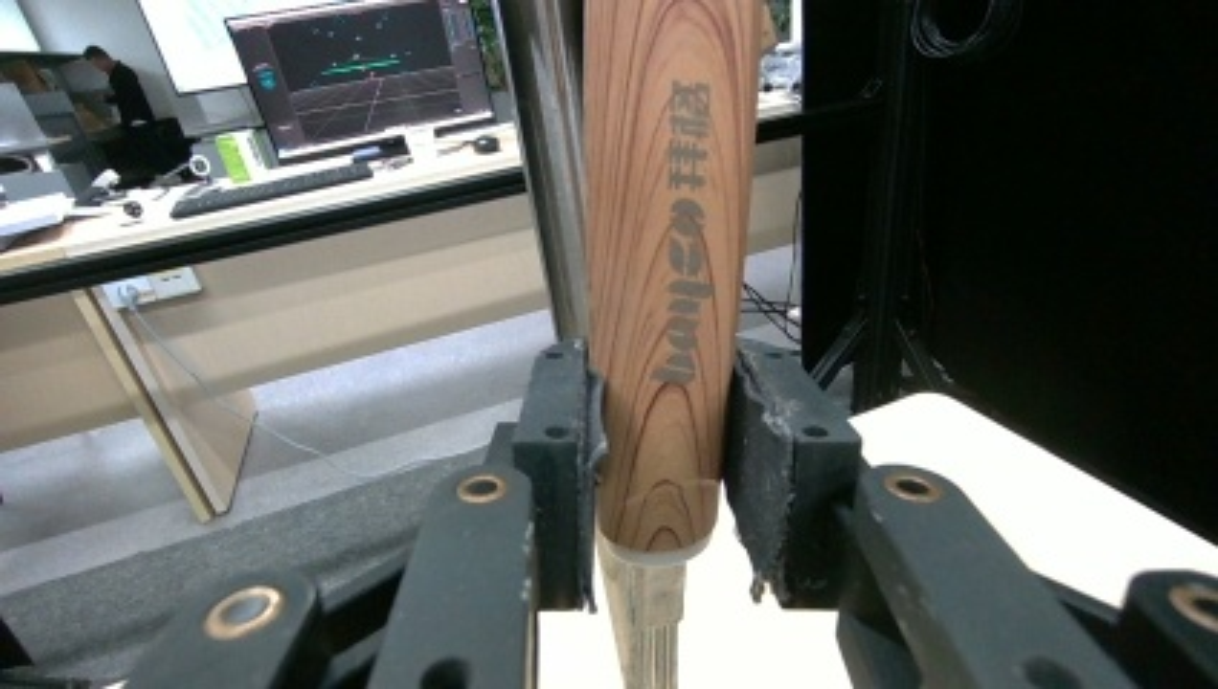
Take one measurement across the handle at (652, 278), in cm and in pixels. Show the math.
True span ≈ 2.3 cm
Opposite edges: (590, 278), (742, 278)
Apparent span = 742 - 590 = 152 px
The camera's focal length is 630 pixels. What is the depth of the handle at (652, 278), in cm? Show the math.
Depth = focal length × true span / apparent span = 630 × 2.3 / 152 = 9.5 cm
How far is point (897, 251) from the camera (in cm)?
136.9
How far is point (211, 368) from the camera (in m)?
1.364
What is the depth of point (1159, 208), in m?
0.873
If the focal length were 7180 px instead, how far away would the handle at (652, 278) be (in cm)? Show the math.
Depth = focal length × true span / apparent span = 7180 × 2.3 / 152 = 108.6 cm
